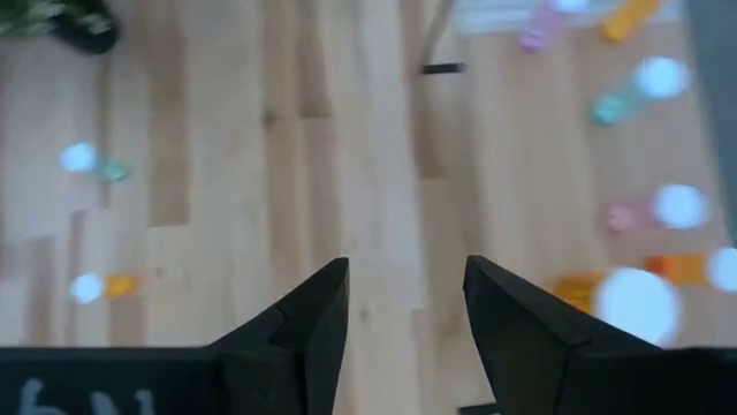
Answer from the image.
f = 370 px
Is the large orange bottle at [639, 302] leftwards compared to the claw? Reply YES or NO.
NO
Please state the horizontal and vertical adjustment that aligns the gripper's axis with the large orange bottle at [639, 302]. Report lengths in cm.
14.3 centimetres right / 6.9 centimetres down
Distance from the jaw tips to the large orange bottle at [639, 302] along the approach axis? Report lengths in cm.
8.6 centimetres
